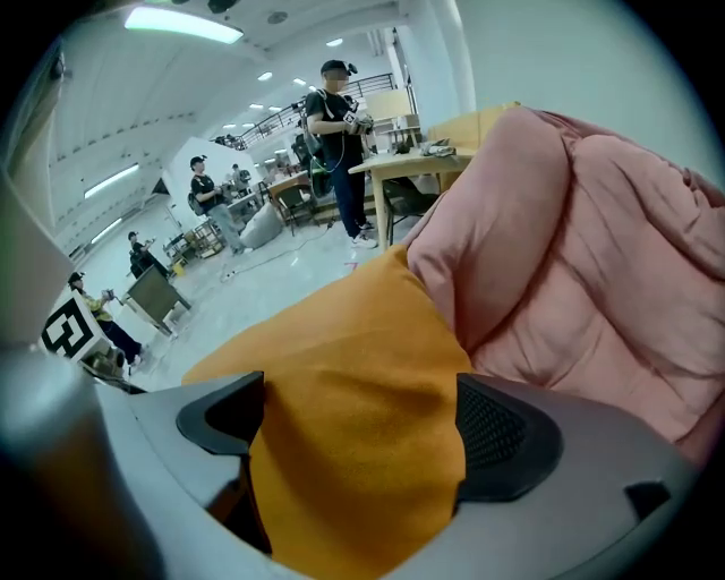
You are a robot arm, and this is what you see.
[INFO] pixel 428,220 distance from viewpoint: 23 cm.
[INFO] pixel 271,223 rearward offset from pixel 370,249: 83 cm.
[INFO] pixel 266,205 camera depth: 239 cm.
[INFO] depth reading for pixel 503,335: 22 cm.
[INFO] pixel 415,330 observed depth: 13 cm.
[INFO] viewer distance to pixel 373,288: 15 cm.
